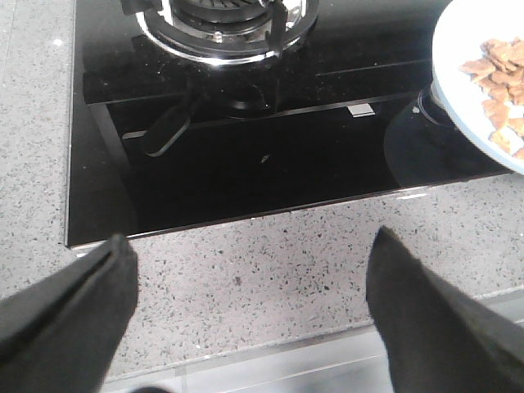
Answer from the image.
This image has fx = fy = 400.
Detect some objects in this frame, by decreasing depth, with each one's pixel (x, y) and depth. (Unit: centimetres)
1. black gas stove: [186, 113], 33.7 cm
2. brown food piece: [486, 46], 33.6 cm
3. brown food piece: [502, 51], 33.3 cm
4. brown food piece: [499, 65], 32.9 cm
5. brown food piece: [486, 83], 32.8 cm
6. brown food piece: [483, 67], 32.8 cm
7. brown food piece: [499, 77], 32.6 cm
8. brown food piece: [500, 93], 32.3 cm
9. brown food piece: [497, 111], 31.6 cm
10. brown food piece: [497, 137], 30.5 cm

